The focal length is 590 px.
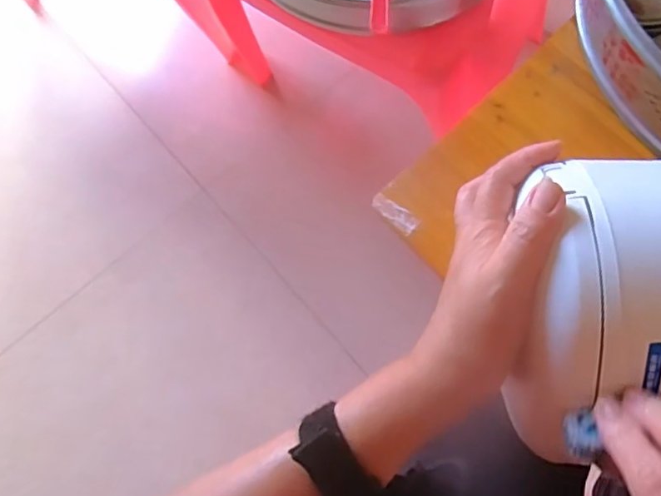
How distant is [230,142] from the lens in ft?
3.797

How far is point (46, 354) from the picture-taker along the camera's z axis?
1.102m

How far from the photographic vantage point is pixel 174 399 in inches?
42.19

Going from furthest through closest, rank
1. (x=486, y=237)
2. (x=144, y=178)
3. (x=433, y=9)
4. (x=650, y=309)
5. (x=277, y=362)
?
(x=144, y=178)
(x=277, y=362)
(x=433, y=9)
(x=486, y=237)
(x=650, y=309)

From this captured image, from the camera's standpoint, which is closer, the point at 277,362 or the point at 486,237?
the point at 486,237

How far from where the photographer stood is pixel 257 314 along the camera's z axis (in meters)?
1.081

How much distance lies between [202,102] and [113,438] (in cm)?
59.4

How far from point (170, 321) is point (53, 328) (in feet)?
0.593

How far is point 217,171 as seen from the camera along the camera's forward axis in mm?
1153

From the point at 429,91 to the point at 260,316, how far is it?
0.538 meters

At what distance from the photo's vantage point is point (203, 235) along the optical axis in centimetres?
113.2

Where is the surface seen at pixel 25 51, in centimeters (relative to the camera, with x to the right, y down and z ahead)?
(-57.9, -39.5, 126.6)

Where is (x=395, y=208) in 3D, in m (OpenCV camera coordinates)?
(0.057, -0.034, 0.494)

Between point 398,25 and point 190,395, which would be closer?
point 398,25

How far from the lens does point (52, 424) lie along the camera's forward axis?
108.2 centimetres

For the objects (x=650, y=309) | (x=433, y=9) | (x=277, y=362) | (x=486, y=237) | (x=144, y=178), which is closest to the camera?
(x=650, y=309)

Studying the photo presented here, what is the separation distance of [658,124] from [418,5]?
324 mm

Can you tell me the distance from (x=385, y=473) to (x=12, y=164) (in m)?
1.136

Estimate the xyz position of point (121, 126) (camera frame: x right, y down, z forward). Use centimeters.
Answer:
(-37.9, -23.7, 119.8)

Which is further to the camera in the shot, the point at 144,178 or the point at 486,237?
the point at 144,178

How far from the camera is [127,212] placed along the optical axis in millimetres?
1184

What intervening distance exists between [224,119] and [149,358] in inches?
17.26

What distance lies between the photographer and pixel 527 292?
11.61 inches
